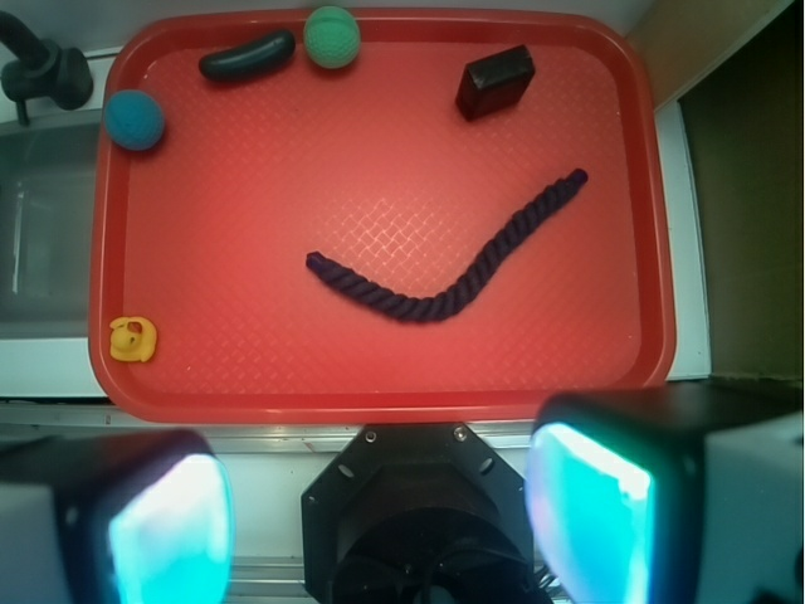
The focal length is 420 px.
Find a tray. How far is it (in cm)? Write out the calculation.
Pixel: (377, 378)
Edges: (94, 219), (663, 212)
Span in the image = √((663 − 94)² + (219 − 212)²) = 569 px
True span ≈ 40.7 cm
Depth = focal length × true span / span in the image = 420 × 40.7 / 569 = 30.0 cm
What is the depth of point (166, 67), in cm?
30.6
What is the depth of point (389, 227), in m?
0.299
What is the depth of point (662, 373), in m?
0.279
